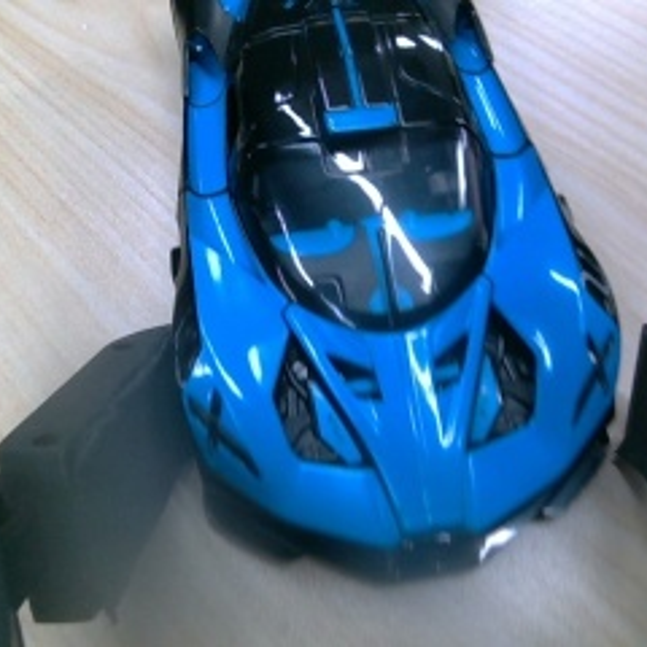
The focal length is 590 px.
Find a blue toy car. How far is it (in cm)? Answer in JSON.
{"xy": [397, 319], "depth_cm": 7.8}
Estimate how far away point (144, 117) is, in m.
0.143
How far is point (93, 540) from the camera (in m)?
0.064
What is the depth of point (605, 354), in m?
0.079
